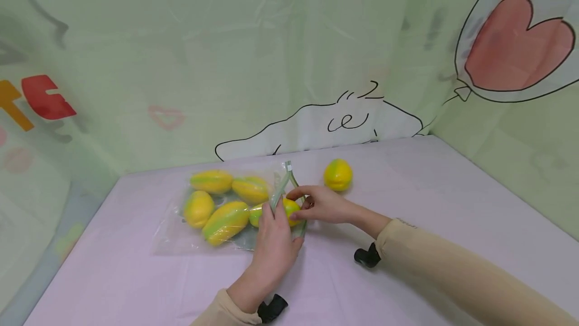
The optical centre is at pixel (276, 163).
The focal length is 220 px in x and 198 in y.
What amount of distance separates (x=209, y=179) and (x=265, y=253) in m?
0.282

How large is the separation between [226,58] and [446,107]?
2.098 ft

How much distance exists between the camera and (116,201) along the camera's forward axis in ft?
1.893

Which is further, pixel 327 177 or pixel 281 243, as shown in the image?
pixel 327 177

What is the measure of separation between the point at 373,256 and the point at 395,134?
0.482 metres

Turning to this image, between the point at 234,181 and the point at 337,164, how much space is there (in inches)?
10.17

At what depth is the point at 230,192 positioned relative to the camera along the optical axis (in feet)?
1.775

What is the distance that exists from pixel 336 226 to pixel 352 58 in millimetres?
395

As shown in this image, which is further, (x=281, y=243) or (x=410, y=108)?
(x=410, y=108)

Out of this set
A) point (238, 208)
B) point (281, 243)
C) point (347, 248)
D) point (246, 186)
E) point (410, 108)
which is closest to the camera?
point (281, 243)

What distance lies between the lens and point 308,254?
1.376 ft

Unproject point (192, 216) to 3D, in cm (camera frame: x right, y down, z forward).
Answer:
(-17.9, 12.4, 45.9)

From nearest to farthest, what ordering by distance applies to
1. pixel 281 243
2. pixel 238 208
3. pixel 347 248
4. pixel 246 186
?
1. pixel 281 243
2. pixel 347 248
3. pixel 238 208
4. pixel 246 186

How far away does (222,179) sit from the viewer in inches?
21.16

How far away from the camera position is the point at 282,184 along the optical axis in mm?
435

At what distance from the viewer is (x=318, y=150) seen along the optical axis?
0.694 metres

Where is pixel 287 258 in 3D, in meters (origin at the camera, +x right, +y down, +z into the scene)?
(0.018, 0.158, 0.327)

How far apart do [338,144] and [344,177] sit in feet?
0.671

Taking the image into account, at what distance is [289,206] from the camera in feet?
1.514

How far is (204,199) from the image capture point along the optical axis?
0.489 metres

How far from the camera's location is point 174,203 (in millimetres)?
510

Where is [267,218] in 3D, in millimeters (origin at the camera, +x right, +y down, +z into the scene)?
(-16, 103, 370)
